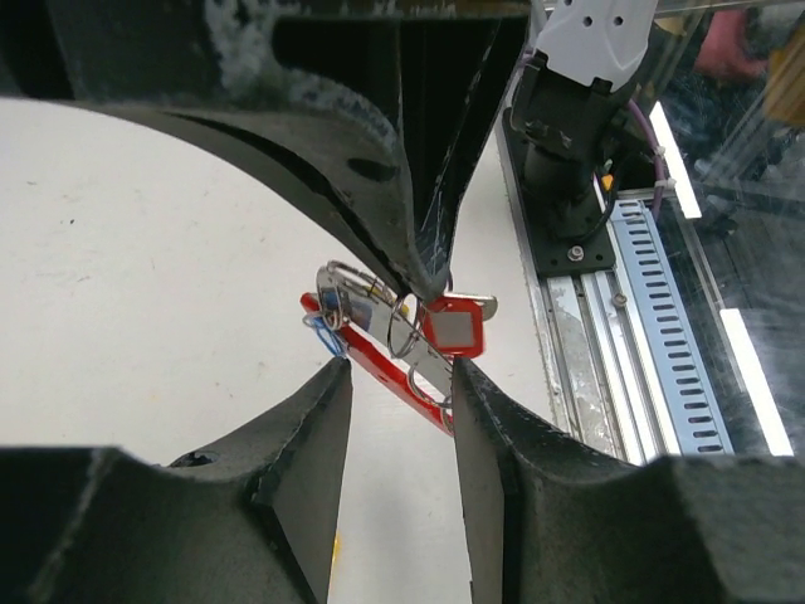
(1) How far must the end effector move forward until its tips are level with the red-tagged key at <454, 320>? [m] Answer in a sentence.
Solution: I'd say 0.021 m.
(2) Is the red-tagged key at <454, 320> on the gripper's right or left side? Tell me briefly.
Solution: Confirmed: right.
